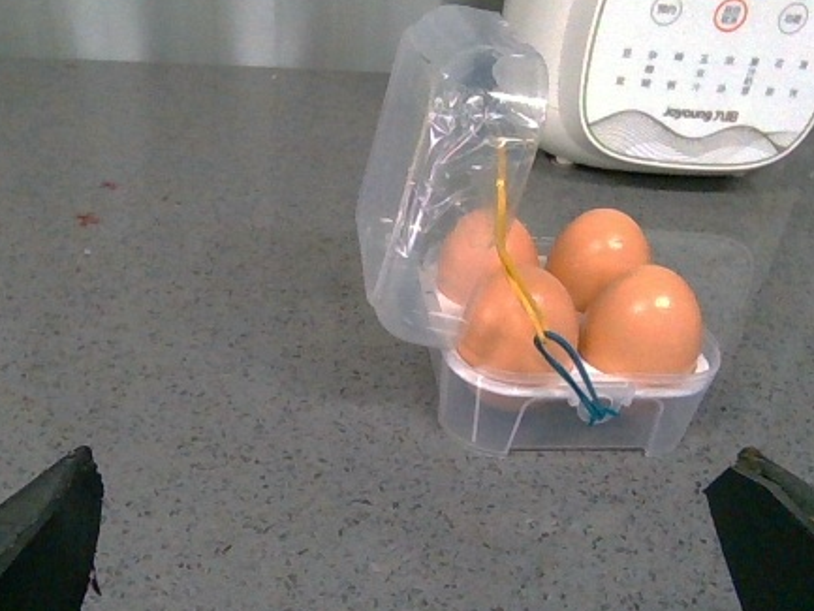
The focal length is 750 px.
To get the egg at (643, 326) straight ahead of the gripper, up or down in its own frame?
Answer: down
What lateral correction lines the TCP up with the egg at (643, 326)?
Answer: 9 centimeters to the right
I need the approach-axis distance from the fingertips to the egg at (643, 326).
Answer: 13 centimeters
